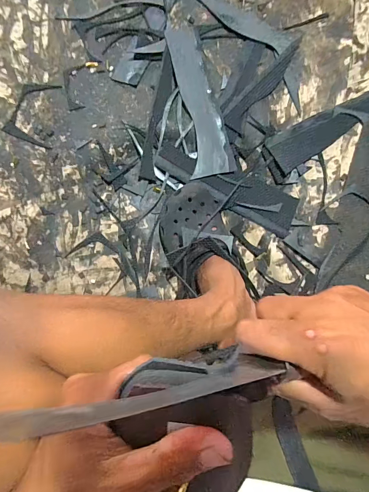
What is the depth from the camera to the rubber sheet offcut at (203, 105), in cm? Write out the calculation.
Opposite edges: (187, 26), (215, 174)
Real size across the line of sight ≈ 26.1 cm
Size in pixels = √((215 − 187)² + (174 − 26)²) = 151 px
Focal length ≈ 320 px
Distance from the camera = focal length × real size ÷ size in pixels = 320 × 26.1 ÷ 151 = 55.3 cm
